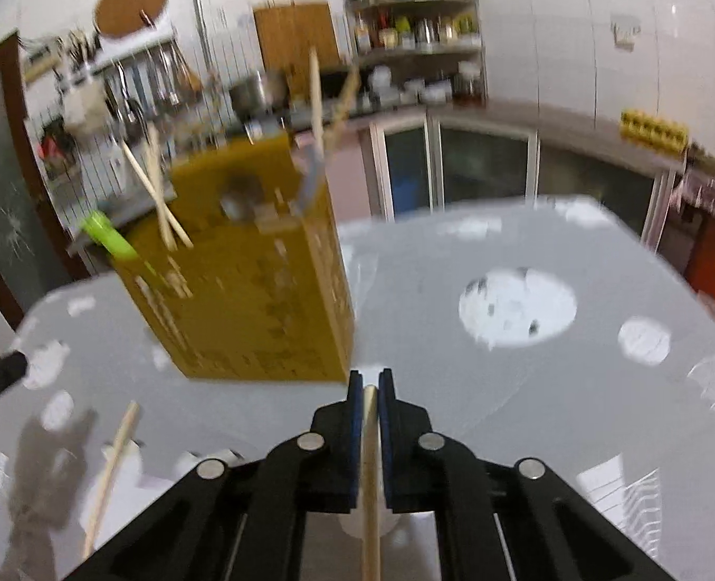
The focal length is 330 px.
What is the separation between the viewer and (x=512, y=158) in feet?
3.572

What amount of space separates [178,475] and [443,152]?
4.975 feet

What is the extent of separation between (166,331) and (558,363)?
11.69 inches

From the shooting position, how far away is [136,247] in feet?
0.670

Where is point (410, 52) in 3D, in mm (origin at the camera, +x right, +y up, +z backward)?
(273, 1280, -1389)

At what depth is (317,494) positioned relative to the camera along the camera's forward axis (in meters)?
0.065

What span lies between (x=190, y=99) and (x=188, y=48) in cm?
27.6

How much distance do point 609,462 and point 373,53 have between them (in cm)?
192.3

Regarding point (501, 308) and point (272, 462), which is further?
point (501, 308)

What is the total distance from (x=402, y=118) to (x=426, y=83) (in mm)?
701

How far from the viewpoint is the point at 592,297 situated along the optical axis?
0.809ft

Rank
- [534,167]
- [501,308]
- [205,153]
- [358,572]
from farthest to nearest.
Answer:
[534,167] > [501,308] > [205,153] > [358,572]

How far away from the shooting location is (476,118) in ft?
3.633

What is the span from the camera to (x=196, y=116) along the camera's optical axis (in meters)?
1.212

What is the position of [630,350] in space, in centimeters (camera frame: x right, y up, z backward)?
(22.2, -4.9, -19.3)

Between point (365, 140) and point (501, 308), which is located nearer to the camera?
point (501, 308)

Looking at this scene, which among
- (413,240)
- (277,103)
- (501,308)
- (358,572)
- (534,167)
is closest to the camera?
(358,572)

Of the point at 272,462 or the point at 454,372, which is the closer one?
the point at 272,462

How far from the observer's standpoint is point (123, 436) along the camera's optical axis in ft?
0.681

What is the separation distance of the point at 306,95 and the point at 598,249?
1.541m

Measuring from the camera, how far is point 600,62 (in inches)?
34.70

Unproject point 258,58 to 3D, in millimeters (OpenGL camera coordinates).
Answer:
(-498, 1143, -1255)

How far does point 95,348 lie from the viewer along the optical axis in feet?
0.994
